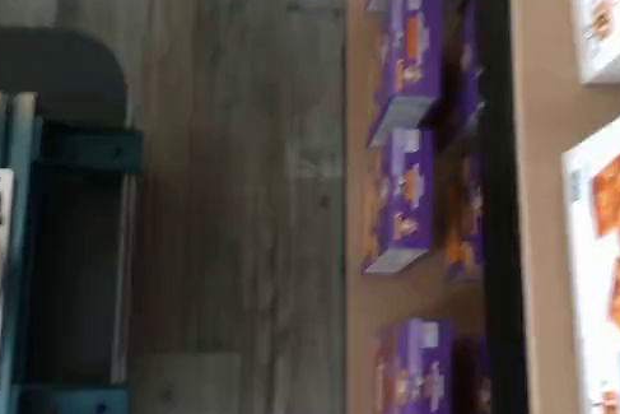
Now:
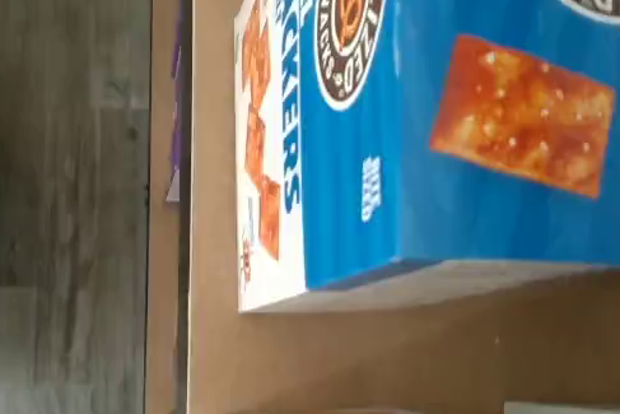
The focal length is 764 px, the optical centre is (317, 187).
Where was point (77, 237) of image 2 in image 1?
[275, 305]
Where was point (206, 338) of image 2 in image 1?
out of view
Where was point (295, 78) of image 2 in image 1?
out of view
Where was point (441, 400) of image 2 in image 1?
out of view
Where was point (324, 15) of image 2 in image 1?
out of view
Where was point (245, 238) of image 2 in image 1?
[608, 389]
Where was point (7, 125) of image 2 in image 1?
[211, 196]
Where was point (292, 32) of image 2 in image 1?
out of view
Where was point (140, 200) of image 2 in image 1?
[334, 269]
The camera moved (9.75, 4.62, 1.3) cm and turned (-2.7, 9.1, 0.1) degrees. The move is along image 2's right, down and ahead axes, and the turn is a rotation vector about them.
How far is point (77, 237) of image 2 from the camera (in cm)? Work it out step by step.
Same point in image 1: (275, 305)
Lens distortion: small
With the camera's turn undone = (275, 305) rotated by (2.7, -9.1, -0.1) degrees = (152, 271)
Parallax in x = 152 - 77 = 75 px
Pixels from centre = 152 - 317 = -165 px
Depth = (focal length * move right - pixels from centre * move ahead) / parallax = (764 * 9.75 - (-165) * 1.3) / 75 = (7449 - (-214.5)) / 75 = 7663.5 / 75 = 102.2 cm
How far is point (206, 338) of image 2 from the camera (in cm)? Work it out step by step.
Same point in image 1: out of view, so can't triangulate
Depth by eye ≈ 33.5 cm
